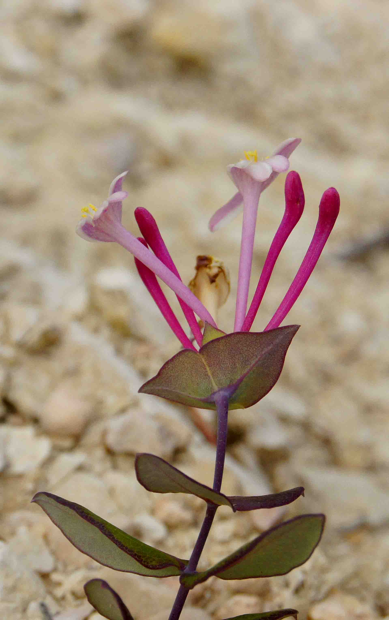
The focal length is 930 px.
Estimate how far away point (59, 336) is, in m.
0.296
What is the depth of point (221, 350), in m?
0.168
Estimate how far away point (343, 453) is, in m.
0.339
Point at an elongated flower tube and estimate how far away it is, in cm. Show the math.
Location: (250, 197)
Endpoints: (235, 331), (282, 143)
Size in pixels = √((282 − 235)² + (331 − 143)²) = 194 px
True size ≈ 3.9 cm
Depth = focal length × true size ÷ size in pixels = 930 × 3.9 ÷ 194 = 18.7 cm
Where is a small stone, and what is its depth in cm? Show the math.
Location: (146, 433)
Endpoints: (106, 433), (189, 433)
Size in pixels = 189 − 106 = 83 px
True size ≈ 2.3 cm
Depth = focal length × true size ÷ size in pixels = 930 × 2.3 ÷ 83 = 25.8 cm
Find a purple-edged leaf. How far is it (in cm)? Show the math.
Location: (225, 369)
Endpoints: (140, 392), (287, 350)
Size in pixels = √((287 − 140)² + (392 − 350)²) = 153 px
True size ≈ 2.7 cm
Depth = focal length × true size ÷ size in pixels = 930 × 2.7 ÷ 153 = 16.4 cm
